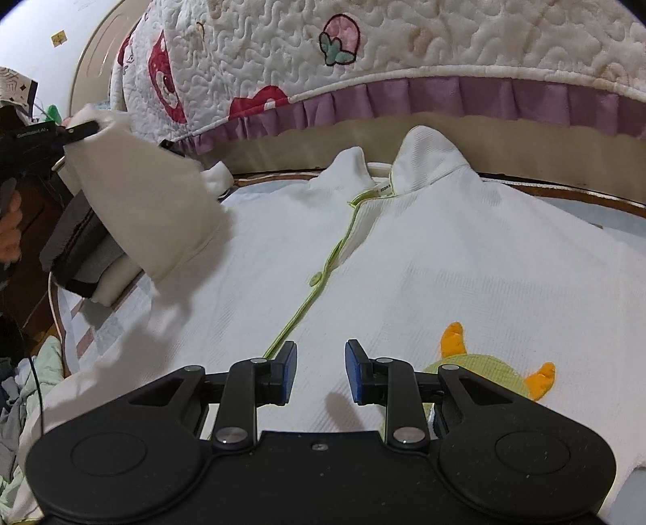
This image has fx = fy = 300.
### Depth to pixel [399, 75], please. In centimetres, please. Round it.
27 centimetres.

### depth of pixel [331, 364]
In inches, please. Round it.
8 inches.

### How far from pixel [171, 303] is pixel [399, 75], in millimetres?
388 millimetres.

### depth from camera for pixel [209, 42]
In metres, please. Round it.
0.37 metres.

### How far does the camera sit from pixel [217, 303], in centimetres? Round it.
32 centimetres.

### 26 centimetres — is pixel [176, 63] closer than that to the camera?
No.

